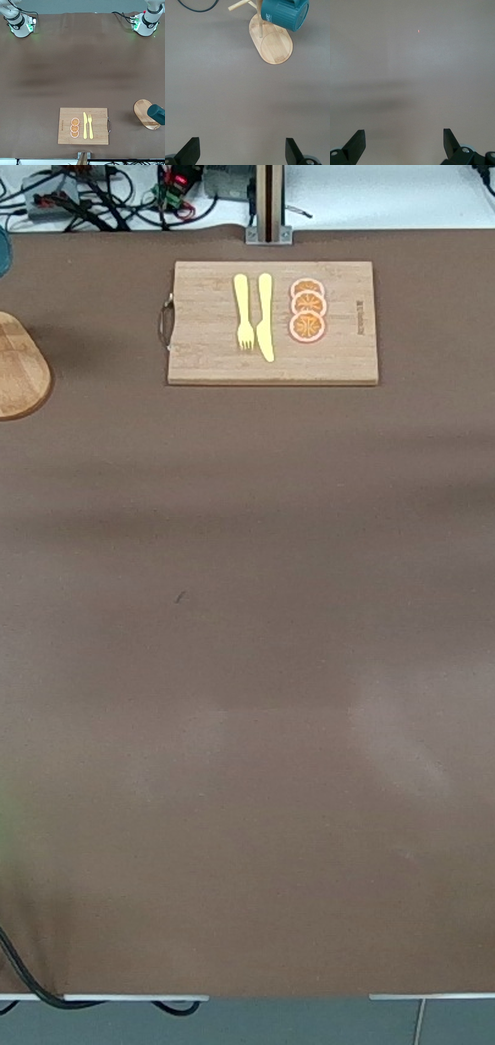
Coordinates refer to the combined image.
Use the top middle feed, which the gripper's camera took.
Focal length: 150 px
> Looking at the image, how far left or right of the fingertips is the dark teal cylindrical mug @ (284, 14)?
9.0 cm to the right
